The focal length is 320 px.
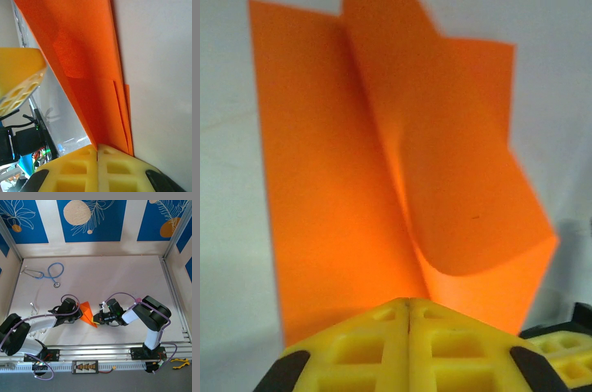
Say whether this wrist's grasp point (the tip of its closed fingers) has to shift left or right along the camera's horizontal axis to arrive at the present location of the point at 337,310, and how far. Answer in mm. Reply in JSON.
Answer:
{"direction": "left", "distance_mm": 23}

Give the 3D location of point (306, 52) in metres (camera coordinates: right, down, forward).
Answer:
(-0.024, -0.039, 0.086)

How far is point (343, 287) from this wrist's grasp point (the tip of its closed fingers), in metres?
0.024

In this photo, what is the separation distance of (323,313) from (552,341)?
11.9cm

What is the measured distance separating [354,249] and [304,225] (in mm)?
19

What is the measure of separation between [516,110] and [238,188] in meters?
0.115

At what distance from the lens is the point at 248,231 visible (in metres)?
0.084

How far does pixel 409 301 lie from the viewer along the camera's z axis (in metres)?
0.087

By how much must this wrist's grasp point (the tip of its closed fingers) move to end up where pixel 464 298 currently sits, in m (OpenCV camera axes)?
(0.018, -0.001, 0.011)

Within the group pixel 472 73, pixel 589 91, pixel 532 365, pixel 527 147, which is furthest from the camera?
pixel 589 91

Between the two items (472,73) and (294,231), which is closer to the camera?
(294,231)

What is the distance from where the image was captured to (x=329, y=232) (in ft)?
0.321

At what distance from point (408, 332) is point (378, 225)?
43mm

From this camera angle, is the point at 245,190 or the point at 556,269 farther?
the point at 556,269

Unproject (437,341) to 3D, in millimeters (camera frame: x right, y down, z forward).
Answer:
(9, 32, 71)

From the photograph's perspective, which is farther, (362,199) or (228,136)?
(362,199)

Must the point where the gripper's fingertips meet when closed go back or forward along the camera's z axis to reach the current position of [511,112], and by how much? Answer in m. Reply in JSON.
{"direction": "forward", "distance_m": 0.045}

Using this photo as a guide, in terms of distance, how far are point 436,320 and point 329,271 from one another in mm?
39

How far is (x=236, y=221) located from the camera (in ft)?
0.270

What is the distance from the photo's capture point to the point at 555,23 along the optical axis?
147 mm

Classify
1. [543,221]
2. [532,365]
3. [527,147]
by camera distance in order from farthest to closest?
1. [527,147]
2. [543,221]
3. [532,365]

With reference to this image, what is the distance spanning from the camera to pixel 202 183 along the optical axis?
0.077 metres

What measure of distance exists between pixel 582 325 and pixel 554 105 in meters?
0.127

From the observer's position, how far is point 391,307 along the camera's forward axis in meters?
0.084

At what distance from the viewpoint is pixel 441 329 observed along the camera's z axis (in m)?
0.071

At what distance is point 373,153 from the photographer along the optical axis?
0.102 meters

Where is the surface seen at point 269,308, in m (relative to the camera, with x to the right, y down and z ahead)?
(-0.036, 0.032, 0.091)
